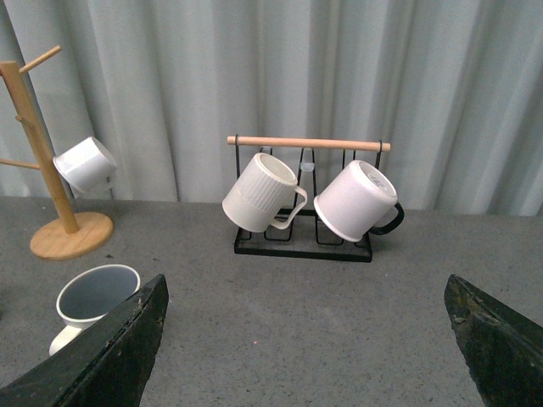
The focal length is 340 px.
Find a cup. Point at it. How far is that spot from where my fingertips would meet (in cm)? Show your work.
Where the fingertips would meet: at (298, 283), depth ≈ 10.0 cm
Cup: at (266, 181), depth ≈ 47.0 cm
Forward = object depth − fingertip depth = 47.0 − 10.0 = 37.0 cm
Right of the fingertips ≈ -1.5 cm
Down from the fingertips ≈ -5.8 cm
Distance = √(forward² + right² + down²) = √(37.0² + (-1.5)² + (-5.8)²) = 37.5 cm
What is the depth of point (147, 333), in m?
0.08
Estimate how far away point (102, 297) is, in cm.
38.8
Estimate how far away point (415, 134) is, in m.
0.64
